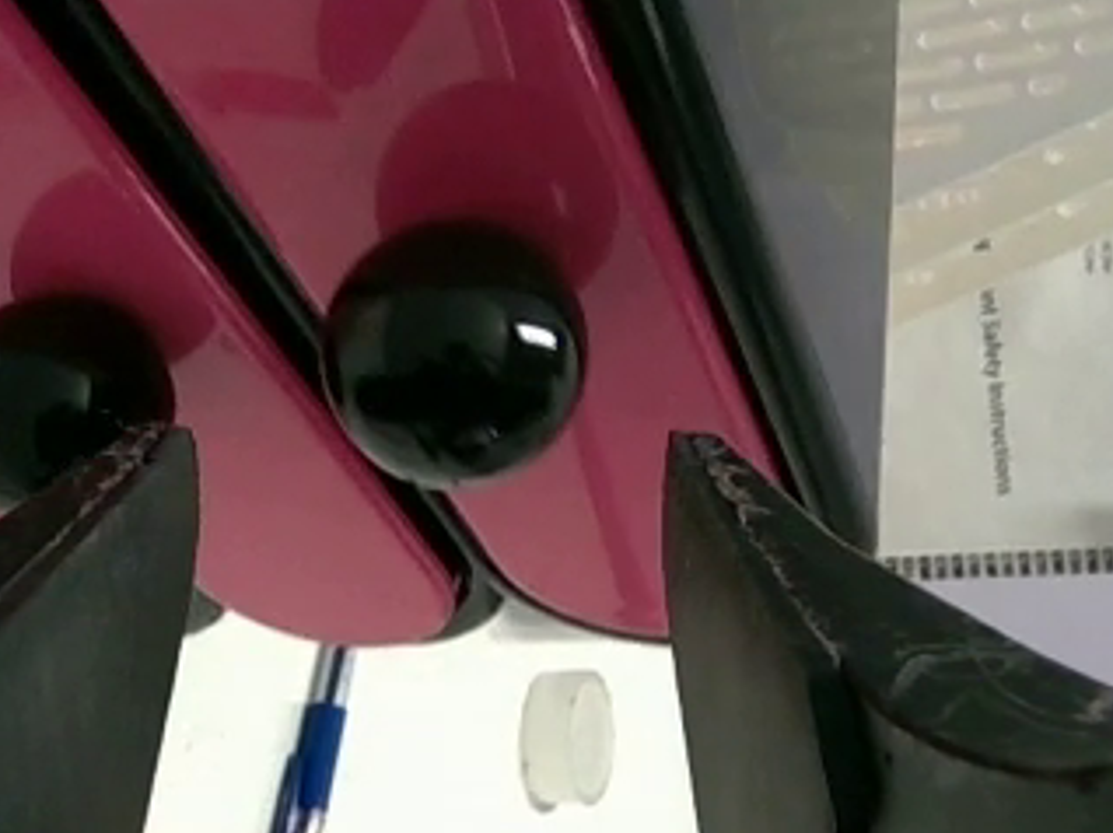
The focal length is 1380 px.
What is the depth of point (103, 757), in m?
0.114
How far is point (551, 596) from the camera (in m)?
0.223
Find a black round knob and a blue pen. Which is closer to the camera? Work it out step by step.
Black round knob: at (456, 334), depth ≈ 14.9 cm
Blue pen: at (302, 799), depth ≈ 37.6 cm
Depths: 14.9 < 37.6
Closer to the camera: black round knob
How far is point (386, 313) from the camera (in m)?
0.149
